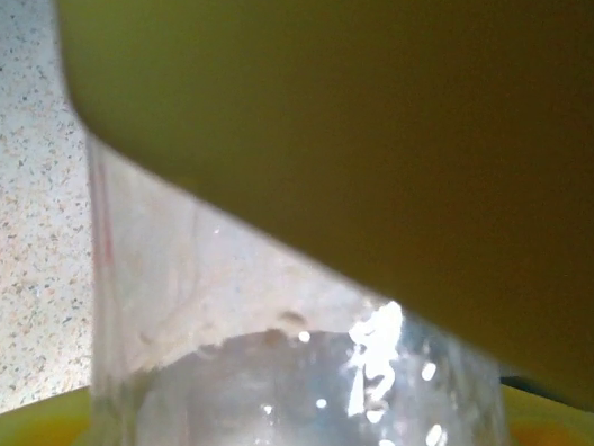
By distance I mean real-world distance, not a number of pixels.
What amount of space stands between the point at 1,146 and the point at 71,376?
0.451ft

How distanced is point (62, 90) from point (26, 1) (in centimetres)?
6.0

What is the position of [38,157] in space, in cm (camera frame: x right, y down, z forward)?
(-15.5, -3.9, 26.0)

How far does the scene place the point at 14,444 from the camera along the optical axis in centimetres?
6.1

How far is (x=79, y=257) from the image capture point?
0.262 m

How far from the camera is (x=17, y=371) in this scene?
0.755 ft

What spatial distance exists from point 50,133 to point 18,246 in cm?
7.2

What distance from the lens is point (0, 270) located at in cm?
23.5

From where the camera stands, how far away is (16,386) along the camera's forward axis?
228mm

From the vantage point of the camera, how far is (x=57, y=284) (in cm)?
25.2

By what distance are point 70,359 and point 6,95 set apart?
0.160 meters

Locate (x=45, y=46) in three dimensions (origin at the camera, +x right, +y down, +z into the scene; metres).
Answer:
(-0.160, -0.112, 0.276)

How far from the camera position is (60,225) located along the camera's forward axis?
259 millimetres

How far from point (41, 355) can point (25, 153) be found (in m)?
0.117

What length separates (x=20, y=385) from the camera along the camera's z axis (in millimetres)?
229

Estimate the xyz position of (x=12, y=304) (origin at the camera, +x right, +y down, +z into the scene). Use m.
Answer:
(-0.155, 0.045, 0.235)

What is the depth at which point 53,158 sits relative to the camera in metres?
0.265
